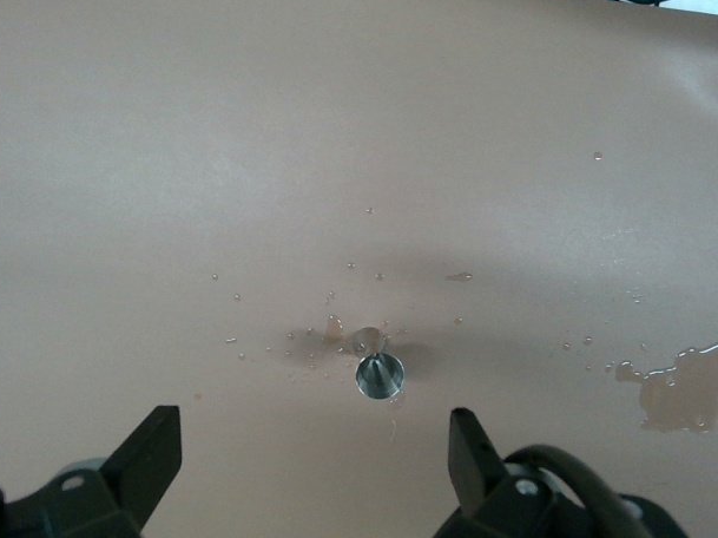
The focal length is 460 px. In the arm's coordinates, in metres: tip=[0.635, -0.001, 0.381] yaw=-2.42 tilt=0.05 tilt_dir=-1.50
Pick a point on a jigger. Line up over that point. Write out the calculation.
Jigger: pixel (379, 376)
Where the gripper would land: (327, 295)
Gap right in the image: about 0.053 m
Gap up in the image: about -0.069 m
Image right, in the arm's axes = (cos(yaw), sin(yaw)) = (cos(-2.42), sin(-2.42)) = (-0.751, -0.661)
Image up, in the arm's axes = (-sin(yaw), cos(yaw)) = (0.661, -0.751)
Move = gap right * image right + gap up * image up = 0.053 * (-0.751, -0.661) + (-0.069) * (0.661, -0.751) = (-0.085, 0.017) m
New position = tip + move = (0.635, -0.001) + (-0.085, 0.017) = (0.550, 0.016) m
Length of the move = sqrt((-0.085)^2 + 0.017^2) = 0.087 m
Lined up before moving (within 0.02 m)? 0.087 >= 0.02, so no
